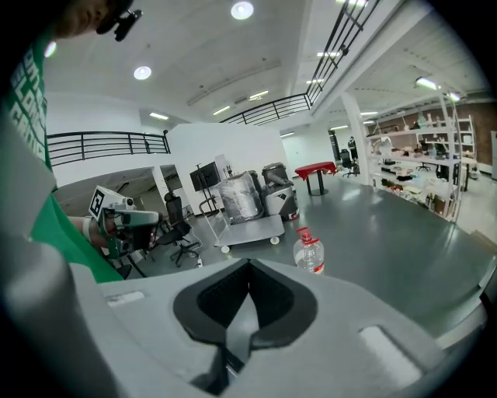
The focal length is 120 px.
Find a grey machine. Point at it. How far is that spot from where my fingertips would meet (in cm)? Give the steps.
Where the fingertips would meet: pixel (242, 256), depth ≈ 10.7 cm
Grey machine: pixel (278, 195), depth ≈ 200.8 cm
Ahead = object depth - fingertip depth = 200.8 - 10.7 = 190.1 cm
Right of the fingertips ≈ 50.1 cm
Down from the fingertips ≈ -15.9 cm
Distance = √(ahead² + right² + down²) = √(190.1² + 50.1² + (-15.9)²) = 197.2 cm
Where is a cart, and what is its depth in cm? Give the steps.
Position in the image: (228, 235)
Opposite edges: (207, 222), (279, 240)
Apparent size = √((279 - 207)² + (240 - 222)²) = 74 px
Actual size ≈ 110.2 cm
Depth = focal length × actual size / apparent size = 120 × 110.2 / 74 = 178.7 cm
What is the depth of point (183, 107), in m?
5.086
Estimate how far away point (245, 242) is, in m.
1.606
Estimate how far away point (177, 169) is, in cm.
416.4
